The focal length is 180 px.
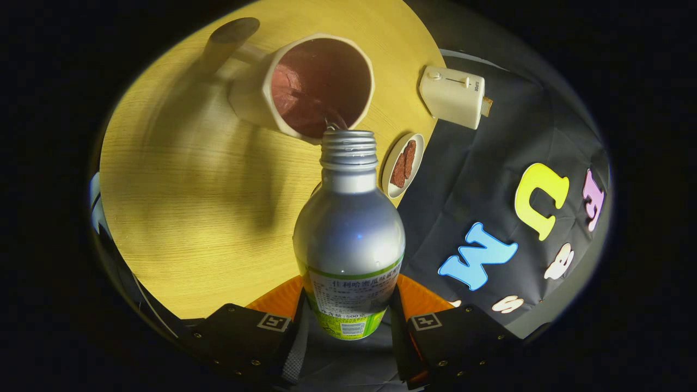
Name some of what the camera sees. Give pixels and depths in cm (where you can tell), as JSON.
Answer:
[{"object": "cream toaster", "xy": [453, 96], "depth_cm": 28.3}, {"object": "silver bottle", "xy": [348, 228], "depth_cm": 7.6}, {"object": "round yellow wooden table", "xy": [185, 190]}, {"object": "cream cup", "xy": [305, 84], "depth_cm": 13.4}, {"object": "small white plate", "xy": [402, 165], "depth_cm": 44.2}, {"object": "orange coaster", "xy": [277, 296], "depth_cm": 9.5}]

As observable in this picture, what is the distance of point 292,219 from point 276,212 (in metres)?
0.04

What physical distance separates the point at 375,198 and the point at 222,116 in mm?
177

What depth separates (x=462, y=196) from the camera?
60.7 cm

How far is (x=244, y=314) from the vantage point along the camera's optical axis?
0.06m

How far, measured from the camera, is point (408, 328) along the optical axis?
6.4cm

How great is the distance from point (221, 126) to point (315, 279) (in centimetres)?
18.3

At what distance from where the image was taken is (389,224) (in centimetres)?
8.3

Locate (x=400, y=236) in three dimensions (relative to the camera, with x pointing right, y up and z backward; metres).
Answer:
(0.025, -0.019, -0.088)

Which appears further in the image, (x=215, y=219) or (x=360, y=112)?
(x=215, y=219)

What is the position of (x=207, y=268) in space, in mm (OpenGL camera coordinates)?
(-218, -112, -183)

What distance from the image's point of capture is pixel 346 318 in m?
0.09

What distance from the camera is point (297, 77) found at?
12.9 centimetres

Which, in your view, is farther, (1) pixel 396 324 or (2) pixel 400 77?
(2) pixel 400 77

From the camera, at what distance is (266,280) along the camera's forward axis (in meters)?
0.30

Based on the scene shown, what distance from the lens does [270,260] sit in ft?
0.92

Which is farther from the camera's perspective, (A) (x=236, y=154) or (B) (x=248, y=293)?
(B) (x=248, y=293)

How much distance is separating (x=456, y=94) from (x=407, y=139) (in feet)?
0.60
